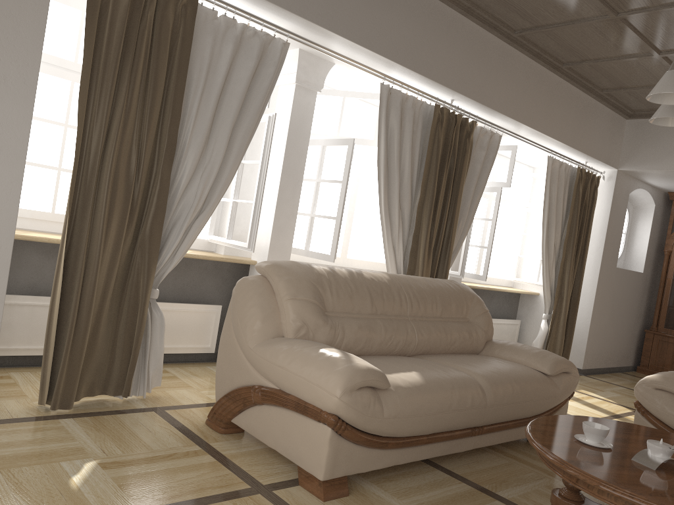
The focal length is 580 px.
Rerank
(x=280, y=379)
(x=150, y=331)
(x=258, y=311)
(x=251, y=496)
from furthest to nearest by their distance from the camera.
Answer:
1. (x=150, y=331)
2. (x=258, y=311)
3. (x=280, y=379)
4. (x=251, y=496)

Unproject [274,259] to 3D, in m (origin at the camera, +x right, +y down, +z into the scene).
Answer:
(-0.44, 0.05, 4.17)

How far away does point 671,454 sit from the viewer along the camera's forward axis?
88.3 inches

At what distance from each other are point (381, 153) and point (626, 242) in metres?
4.63

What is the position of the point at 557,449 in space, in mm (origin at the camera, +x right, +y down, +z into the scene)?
(854, 765, 2265)

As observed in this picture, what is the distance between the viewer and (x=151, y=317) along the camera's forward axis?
3259 mm

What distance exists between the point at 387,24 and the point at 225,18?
1.14m

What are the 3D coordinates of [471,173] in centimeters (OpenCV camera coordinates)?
(115, -68, 499)

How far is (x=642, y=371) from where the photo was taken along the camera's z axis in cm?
729

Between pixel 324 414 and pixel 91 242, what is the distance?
146 cm

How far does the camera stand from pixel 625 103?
599 centimetres

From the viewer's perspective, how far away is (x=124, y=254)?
10.1 ft

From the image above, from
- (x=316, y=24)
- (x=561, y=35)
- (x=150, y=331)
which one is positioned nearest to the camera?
(x=150, y=331)

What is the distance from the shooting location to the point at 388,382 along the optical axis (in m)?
2.55

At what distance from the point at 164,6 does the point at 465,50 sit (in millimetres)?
2380

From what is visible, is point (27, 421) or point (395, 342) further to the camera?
point (395, 342)

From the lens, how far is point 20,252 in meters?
3.41

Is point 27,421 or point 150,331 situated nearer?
point 27,421

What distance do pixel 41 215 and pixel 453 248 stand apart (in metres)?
3.11

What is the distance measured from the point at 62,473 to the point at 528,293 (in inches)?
220

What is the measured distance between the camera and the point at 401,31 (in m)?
3.96

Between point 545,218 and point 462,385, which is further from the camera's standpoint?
point 545,218

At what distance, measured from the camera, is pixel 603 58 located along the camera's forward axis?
487 cm
